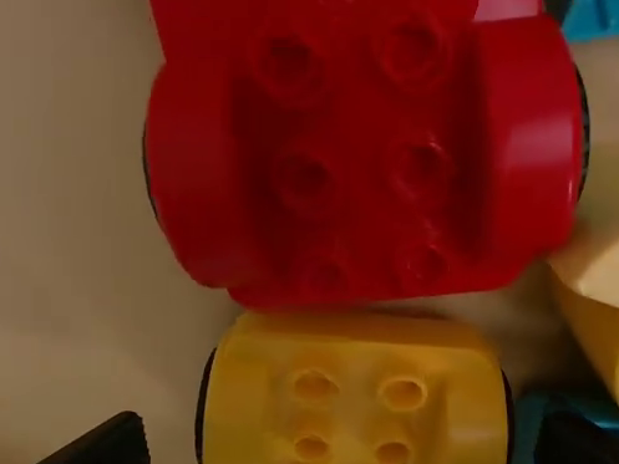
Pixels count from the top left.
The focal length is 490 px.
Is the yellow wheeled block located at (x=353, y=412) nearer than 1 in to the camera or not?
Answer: No.
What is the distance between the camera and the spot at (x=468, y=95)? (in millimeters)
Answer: Approximately 61 mm.
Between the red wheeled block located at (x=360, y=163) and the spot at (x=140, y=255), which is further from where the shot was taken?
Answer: The spot at (x=140, y=255).
